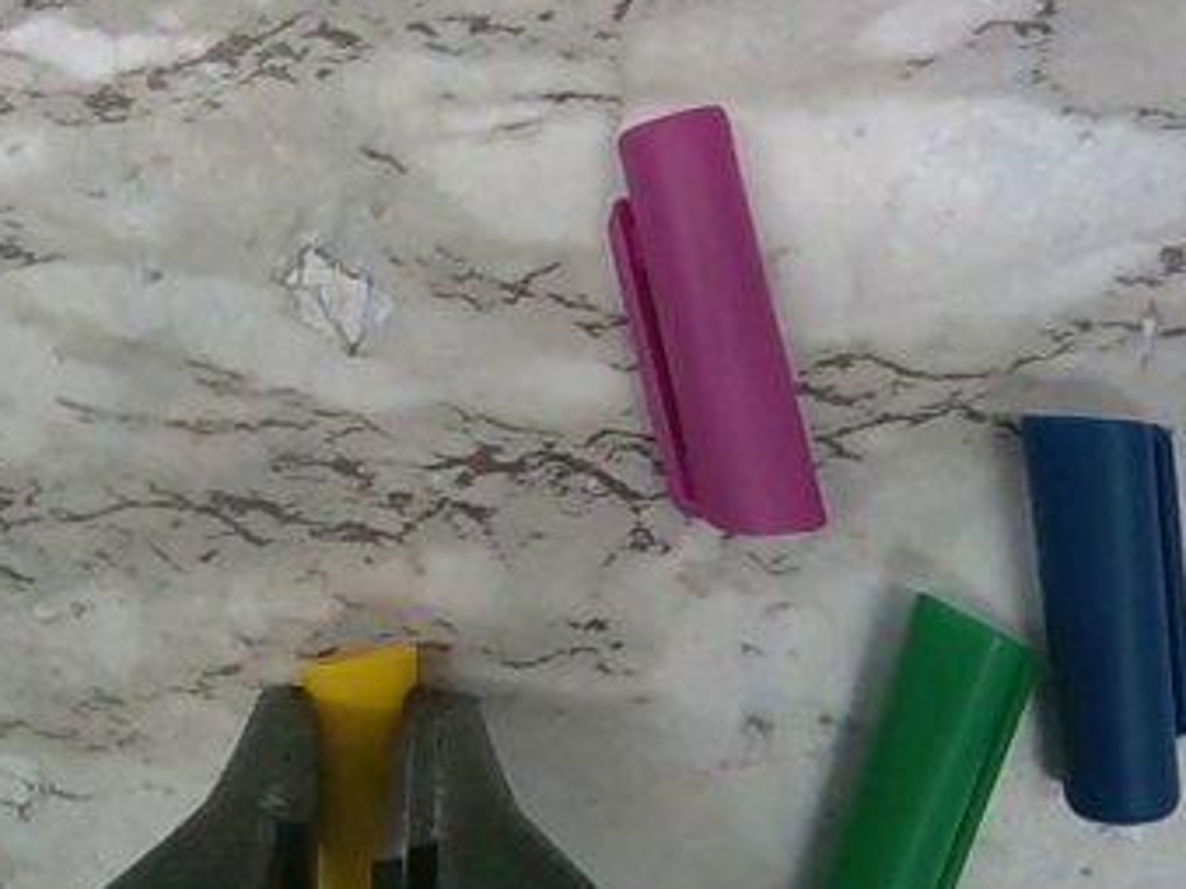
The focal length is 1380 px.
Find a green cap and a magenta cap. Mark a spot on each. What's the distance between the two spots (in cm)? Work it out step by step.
Green cap: pixel (963, 680), depth ≈ 13.5 cm
Magenta cap: pixel (683, 236), depth ≈ 13.1 cm
Gap across the image ≈ 5.1 cm
Depth gap = 13.5 − 13.1 = 0.4 cm
Straight-line distance = √(gap across the image² + depth gap²) = √(5.1² + 0.4²) = 5.1 cm
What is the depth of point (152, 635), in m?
0.156
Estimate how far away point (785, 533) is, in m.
0.134
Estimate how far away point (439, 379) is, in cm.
14.6
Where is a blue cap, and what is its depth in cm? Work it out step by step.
Position in the image: (1103, 474)
Edge pixels: (1096, 418), (1134, 819)
Span in pixels = √((1134 − 1096)² + (819 − 418)²) = 403 px
True span ≈ 4.0 cm
Depth = focal length × true span / span in pixels = 1380 × 4.0 / 403 = 13.7 cm
